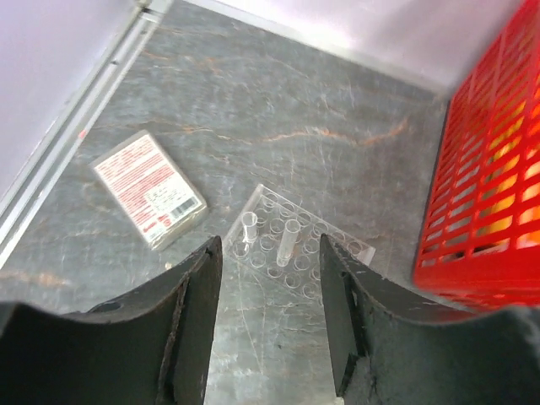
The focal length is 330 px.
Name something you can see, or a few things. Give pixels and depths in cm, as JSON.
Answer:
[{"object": "multi-well plate", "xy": [294, 253], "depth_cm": 34.3}, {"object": "red basket", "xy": [490, 169], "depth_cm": 25.1}, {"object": "table", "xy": [253, 110], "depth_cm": 39.8}]

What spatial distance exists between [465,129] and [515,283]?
19.7 centimetres

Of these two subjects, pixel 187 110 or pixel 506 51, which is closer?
pixel 506 51

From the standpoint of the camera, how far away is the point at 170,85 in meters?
0.398

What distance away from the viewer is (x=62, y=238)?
0.332 m

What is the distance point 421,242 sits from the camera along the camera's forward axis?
1.149 feet

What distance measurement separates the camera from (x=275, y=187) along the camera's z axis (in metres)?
0.369

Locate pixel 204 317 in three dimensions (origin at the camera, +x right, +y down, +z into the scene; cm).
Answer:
(-2.3, 3.7, 10.7)

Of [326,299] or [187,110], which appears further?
[187,110]

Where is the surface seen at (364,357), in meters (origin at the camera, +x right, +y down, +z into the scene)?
(0.021, 0.037, 0.078)

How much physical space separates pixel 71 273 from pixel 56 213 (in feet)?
0.219

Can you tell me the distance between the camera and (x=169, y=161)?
1.109 feet

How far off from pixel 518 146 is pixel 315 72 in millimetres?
264

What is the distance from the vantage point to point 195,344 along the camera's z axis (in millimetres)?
95

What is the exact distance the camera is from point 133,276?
32.7 centimetres

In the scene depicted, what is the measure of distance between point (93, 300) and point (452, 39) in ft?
1.589

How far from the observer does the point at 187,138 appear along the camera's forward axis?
378mm

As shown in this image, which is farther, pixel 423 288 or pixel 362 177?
pixel 362 177
